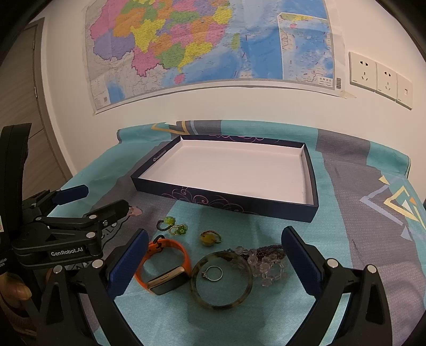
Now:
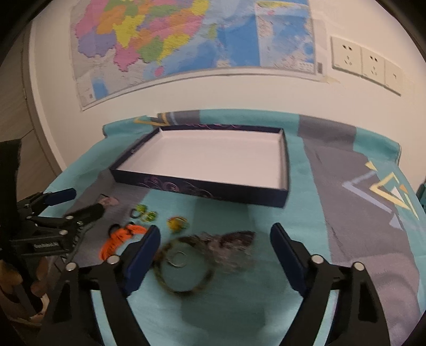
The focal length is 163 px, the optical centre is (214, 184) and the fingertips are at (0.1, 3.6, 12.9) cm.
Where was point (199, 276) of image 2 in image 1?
[237, 290]
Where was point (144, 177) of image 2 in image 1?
[171, 188]
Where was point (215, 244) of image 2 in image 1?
[253, 258]
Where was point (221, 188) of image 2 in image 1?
[253, 202]
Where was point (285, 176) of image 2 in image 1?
[310, 192]
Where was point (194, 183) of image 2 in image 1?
[225, 196]
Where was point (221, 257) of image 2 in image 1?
[259, 271]
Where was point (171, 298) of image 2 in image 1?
[207, 312]
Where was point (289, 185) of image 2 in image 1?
[317, 200]
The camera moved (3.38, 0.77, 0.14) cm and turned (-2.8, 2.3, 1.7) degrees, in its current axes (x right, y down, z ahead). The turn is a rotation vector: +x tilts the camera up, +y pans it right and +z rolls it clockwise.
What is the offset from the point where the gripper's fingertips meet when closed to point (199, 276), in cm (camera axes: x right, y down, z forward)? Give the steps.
Match in image 1: (237, 290)
Lens distortion: too large to triangulate
Depth ≈ 14.2 cm
Right of the camera ≈ -1.4 cm
Down from the camera ≈ 9.0 cm
From the fingertips = (right, down, depth) - fingertips = (-1.4, 9.0, 14.2) - (0.1, 3.6, 12.9) = (-1.5, 5.4, 1.3) cm
If I closed now, would that point be between the fingertips? no
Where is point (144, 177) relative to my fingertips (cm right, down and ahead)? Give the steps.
Match in image 1: (171, 188)
Lens distortion: too large to triangulate
Depth ≈ 23.6 cm
Right of the camera ≈ -10.8 cm
Down from the camera ≈ -1.1 cm
From the fingertips = (right, down, depth) - fingertips = (-10.8, -1.1, 23.6) - (0.1, 3.6, 12.9) = (-10.9, -4.7, 10.7) cm
If I closed now, would that point be between the fingertips? no
